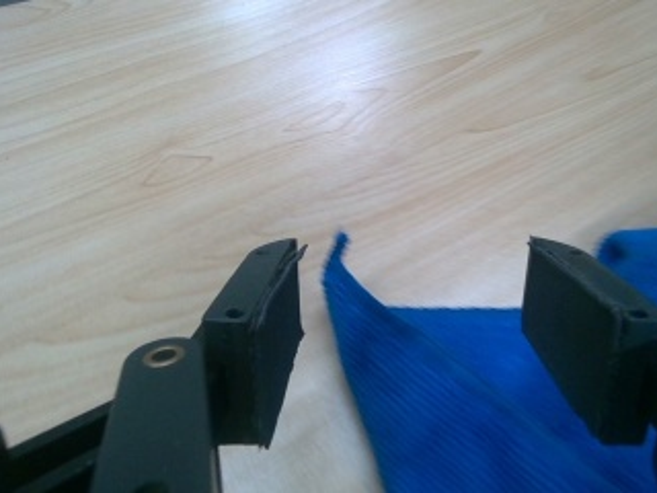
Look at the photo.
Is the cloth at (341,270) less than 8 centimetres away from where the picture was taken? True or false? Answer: false
